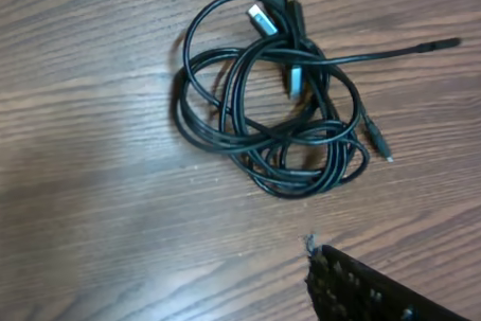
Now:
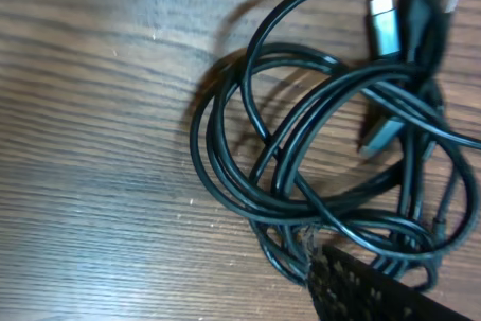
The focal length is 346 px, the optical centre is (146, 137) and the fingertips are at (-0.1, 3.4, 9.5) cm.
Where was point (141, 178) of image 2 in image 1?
[158, 162]
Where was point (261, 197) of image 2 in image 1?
[230, 138]
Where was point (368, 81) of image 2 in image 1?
[260, 51]
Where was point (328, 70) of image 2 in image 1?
[237, 55]
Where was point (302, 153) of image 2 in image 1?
[241, 103]
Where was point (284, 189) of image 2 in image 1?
[242, 129]
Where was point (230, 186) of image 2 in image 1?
[210, 140]
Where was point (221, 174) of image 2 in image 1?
[202, 135]
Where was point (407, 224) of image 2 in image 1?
[329, 122]
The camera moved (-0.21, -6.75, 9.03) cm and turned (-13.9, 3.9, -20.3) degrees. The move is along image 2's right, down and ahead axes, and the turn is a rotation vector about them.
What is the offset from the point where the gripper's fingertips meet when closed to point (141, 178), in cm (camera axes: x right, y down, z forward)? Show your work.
In image 1: (158, 162)
Lens distortion: small
Corrected for the turn = (158, 162) rotated by (13.9, -3.9, 20.3) degrees = (140, 78)
Parallax in y = 78 − 178 = -100 px
Pixels from centre = 78 − 137 = -59 px
Depth = (focal length × move down − pixels from centre × move ahead) ÷ parallax = (346 × (-6.75) − (-59) × 9.03) ÷ (-100) = (-2335.5 − (-532.77)) ÷ (-100) = -1802.73 ÷ (-100) = 18.0 cm
Right of the camera = (x − centre x) × depth ÷ focal length = (141 − 146) × 18.0 ÷ 346 = -0.3 cm
Down from the camera = (y − centre y) × depth ÷ focal length = (178 − 137) × 18.0 ÷ 346 = 2.1 cm
From the fingertips = (right, down, depth) − fingertips = (-0.3, 2.1, 18.0) − (-0.1, 3.4, 9.5) = (-0.2, -1.3, 8.5) cm
Between the fingers? no
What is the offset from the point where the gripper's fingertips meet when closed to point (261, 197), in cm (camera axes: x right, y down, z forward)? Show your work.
In image 1: (230, 138)
Lens distortion: small
Corrected for the turn = (230, 138) rotated by (13.9, -3.9, 20.3) degrees = (216, 80)
Parallax in y = 80 − 197 = -117 px
Pixels from centre = 80 − 137 = -57 px
Depth = (focal length × move down − pixels from centre × move ahead) ÷ parallax = (346 × (-6.75) − (-57) × 9.03) ÷ (-117) = (-2335.5 − (-514.71)) ÷ (-117) = -1820.79 ÷ (-117) = 15.6 cm
Right of the camera = (x − centre x) × depth ÷ focal length = (261 − 146) × 15.6 ÷ 346 = 5.2 cm
Down from the camera = (y − centre y) × depth ÷ focal length = (197 − 137) × 15.6 ÷ 346 = 2.7 cm
From the fingertips = (right, down, depth) − fingertips = (5.2, 2.7, 15.6) − (-0.1, 3.4, 9.5) = (5.3, -0.7, 6.1) cm
Between the fingers? no
